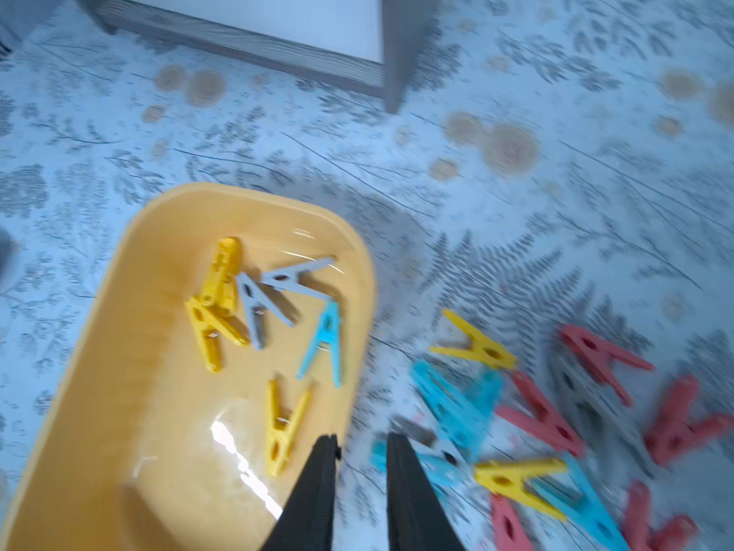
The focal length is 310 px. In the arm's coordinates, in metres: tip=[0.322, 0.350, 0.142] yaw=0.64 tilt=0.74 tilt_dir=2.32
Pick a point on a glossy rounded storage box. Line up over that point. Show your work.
Glossy rounded storage box: at (115, 406)
Where the gripper would land: (379, 405)
Gap right in the picture ≈ -0.177 m
Gap up in the picture ≈ -0.002 m
Picture right, in the arm's axes = (cos(yaw), sin(yaw)) = (cos(0.64), sin(0.64)) = (0.802, 0.597)
Picture up, in the arm's axes = (-sin(yaw), cos(yaw)) = (-0.597, 0.802)
Move = gap right × picture right + gap up × picture up = -0.177 × (0.802, 0.597) + (-0.002) × (-0.597, 0.802) = (-0.141, -0.107) m
New position = tip + move = (0.322, 0.350) + (-0.141, -0.107) = (0.181, 0.243) m
Distance to move = √((-0.141)² + (-0.107)²) = 0.177 m
Already lined up (within 0.02 m)? 0.177 ≥ 0.02, so no
